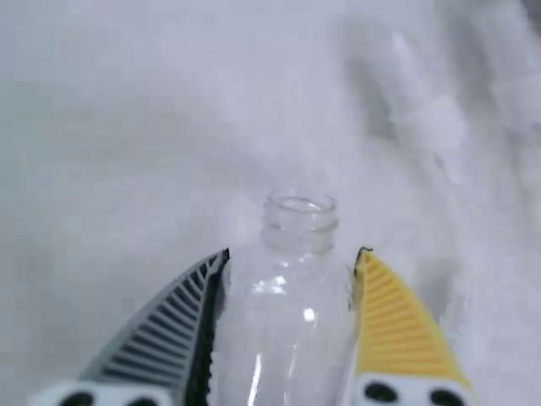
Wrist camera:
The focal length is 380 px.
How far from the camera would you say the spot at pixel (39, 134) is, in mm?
145 mm.
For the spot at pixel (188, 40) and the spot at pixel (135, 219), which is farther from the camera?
The spot at pixel (135, 219).
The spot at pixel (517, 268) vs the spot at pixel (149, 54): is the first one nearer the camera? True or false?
False.
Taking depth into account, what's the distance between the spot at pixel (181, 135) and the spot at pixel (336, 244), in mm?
81 mm.
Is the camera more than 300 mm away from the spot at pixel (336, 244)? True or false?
False.
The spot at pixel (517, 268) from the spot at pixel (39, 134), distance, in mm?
210 mm.
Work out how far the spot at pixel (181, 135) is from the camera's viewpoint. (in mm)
149 mm.
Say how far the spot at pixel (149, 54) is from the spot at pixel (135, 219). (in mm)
68 mm.
